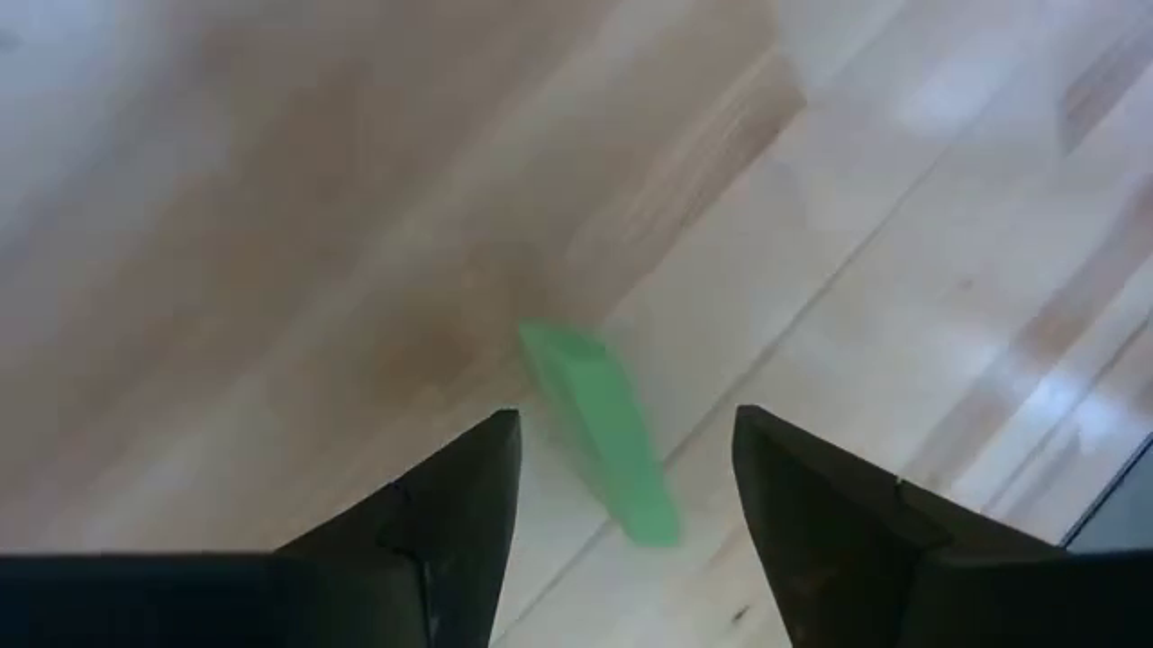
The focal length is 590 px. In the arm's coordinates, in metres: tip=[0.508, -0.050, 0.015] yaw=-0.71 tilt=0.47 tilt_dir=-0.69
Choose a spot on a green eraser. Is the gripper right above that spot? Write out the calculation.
Green eraser: pixel (579, 369)
Going straight down, the gripper lands at: (578, 385)
Error right in the image ≈ 0.000 m
Error up in the image ≈ 0.004 m
Image right, in the arm's axes = (cos(yaw), sin(yaw)) = (cos(-0.71), sin(-0.71)) = (0.758, -0.652)
Image up, in the arm's axes = (-sin(yaw), cos(yaw)) = (0.652, 0.758)
Move = error right * image right + error up * image up = 0.000 * (0.758, -0.652) + 0.004 * (0.652, 0.758) = (0.003, 0.003) m
Goal = tip + move = (0.508, -0.050) + (0.003, 0.003) = (0.511, -0.047) m
Distance to move = sqrt(0.003^2 + 0.003^2) = 0.004 m
Lined up (within 0.02 m)? 0.004 < 0.02, so yes
